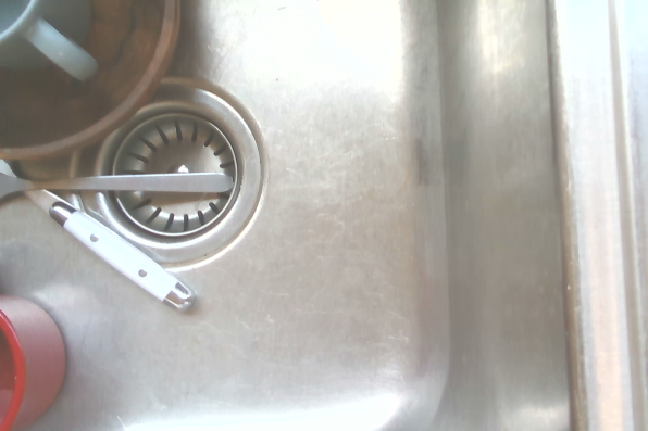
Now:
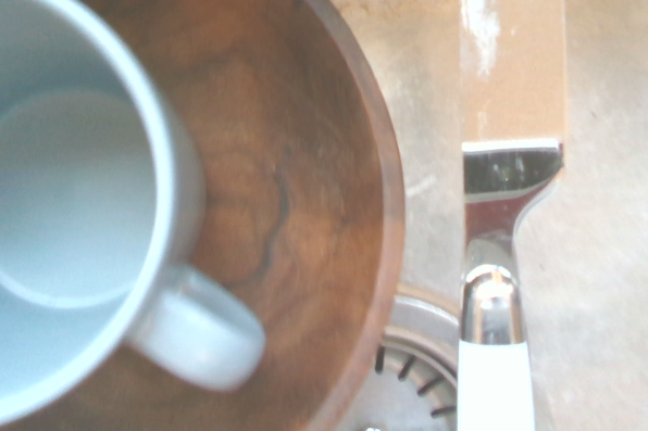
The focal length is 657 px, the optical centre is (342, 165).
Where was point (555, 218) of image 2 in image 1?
[287, 53]
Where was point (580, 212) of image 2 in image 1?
[301, 50]
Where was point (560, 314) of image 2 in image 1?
[282, 105]
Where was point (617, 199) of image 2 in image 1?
[322, 45]
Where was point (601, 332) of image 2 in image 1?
[303, 117]
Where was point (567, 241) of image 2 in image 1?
[291, 66]
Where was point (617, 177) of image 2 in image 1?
[323, 33]
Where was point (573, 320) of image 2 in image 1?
[289, 109]
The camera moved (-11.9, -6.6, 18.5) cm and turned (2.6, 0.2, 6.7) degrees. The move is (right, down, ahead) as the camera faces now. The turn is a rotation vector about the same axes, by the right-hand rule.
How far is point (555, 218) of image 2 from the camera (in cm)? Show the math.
In image 1: (287, 53)
Lens distortion: small
With the camera's turn undone = (287, 53) rotated by (-2.6, -0.2, -6.7) degrees = (274, 91)
Disparity in x = 274 - 555 = -281 px
Pixels from centre = 274 - 342 = -68 px
Depth = (focal length * move right - pixels from centre * move ahead) / disparity = (657 * (-11.9) - (-68) * 18.5) / (-281) = (-7818.3 - (-1258)) / (-281) = -6560.3 / (-281) = 23.3 cm
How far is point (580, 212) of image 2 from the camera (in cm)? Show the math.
In image 1: (301, 50)
Lens distortion: small
With the camera's turn undone = (301, 50) rotated by (-2.6, -0.2, -6.7) degrees = (288, 86)
Disparity in x = 288 - 580 = -292 px
Pixels from centre = 288 - 342 = -54 px
Depth = (focal length * move right - pixels from centre * move ahead) / disparity = (657 * (-11.9) - (-54) * 18.5) / (-292) = (-7818.3 - (-999)) / (-292) = -6819.3 / (-292) = 23.4 cm
